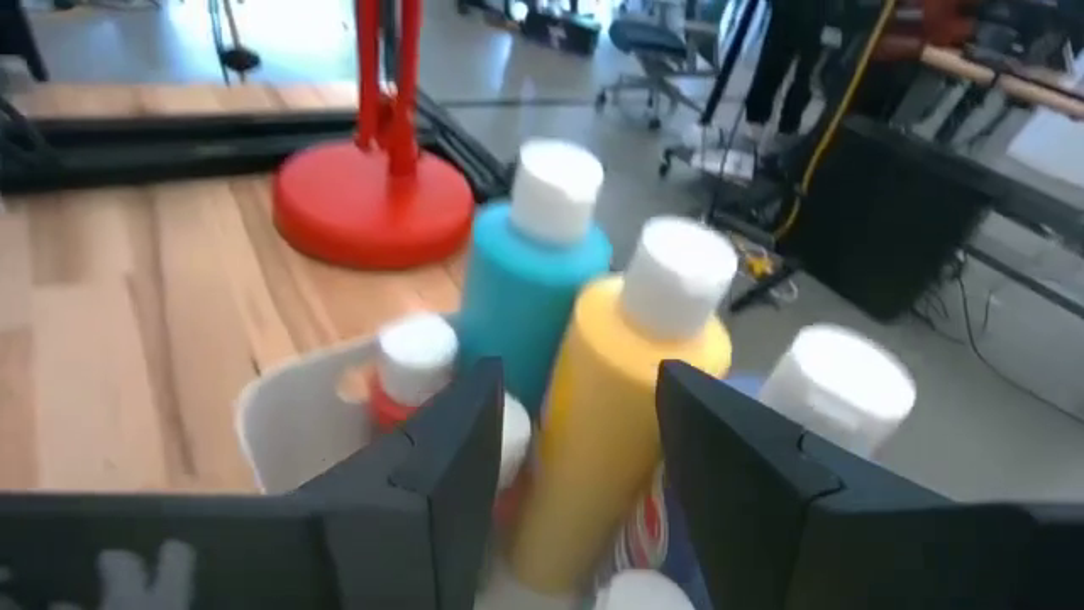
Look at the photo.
Between the small blue bottle located at (x=539, y=244) and the white cap located at (x=683, y=265), which is nearer the lens?
The white cap.
Planning a pinch grasp on the white cap located at (x=683, y=265): how wide is it?
1.0 inches.
Give me a length estimate for the white cap located at (x=683, y=265).
1.4 inches.
